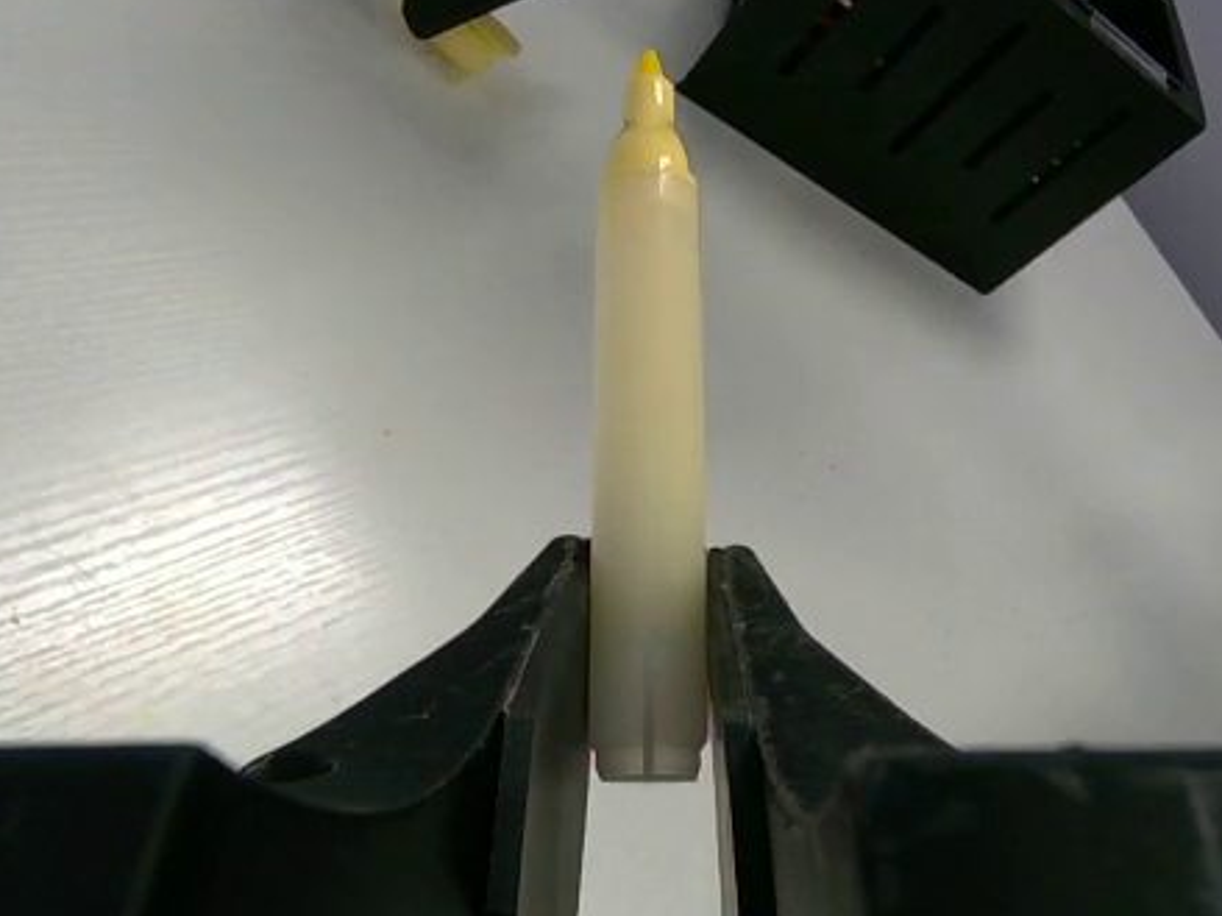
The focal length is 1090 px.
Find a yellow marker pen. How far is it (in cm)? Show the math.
Position in the image: (647, 561)
Edges: (597, 416), (702, 416)
Size in the image = 702 - 597 = 105 px
True size ≈ 1.3 cm
Distance = focal length · true size / size in the image = 1090 · 1.3 / 105 = 13.5 cm
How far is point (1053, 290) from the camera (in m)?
0.59
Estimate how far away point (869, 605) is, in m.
0.39
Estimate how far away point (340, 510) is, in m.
0.29
